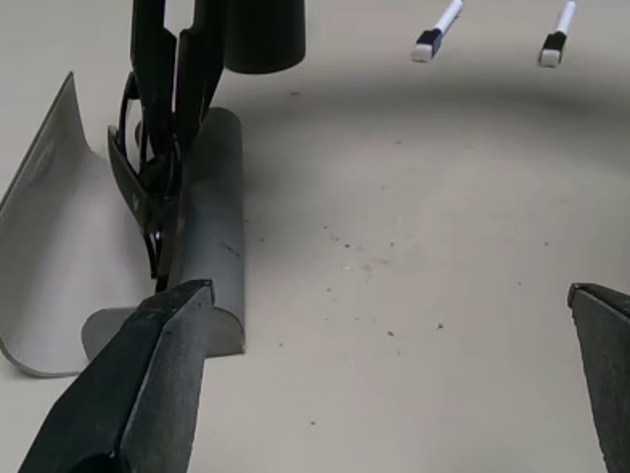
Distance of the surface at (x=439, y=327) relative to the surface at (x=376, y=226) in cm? 6.6 cm
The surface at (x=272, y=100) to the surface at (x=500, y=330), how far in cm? 22.1 cm
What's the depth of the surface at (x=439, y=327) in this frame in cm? 23.1 cm
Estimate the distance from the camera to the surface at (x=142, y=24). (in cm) 22.5 cm
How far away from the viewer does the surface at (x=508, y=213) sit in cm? 28.1 cm
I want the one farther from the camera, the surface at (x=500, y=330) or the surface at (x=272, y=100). the surface at (x=272, y=100)
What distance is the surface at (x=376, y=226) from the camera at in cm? 28.2 cm
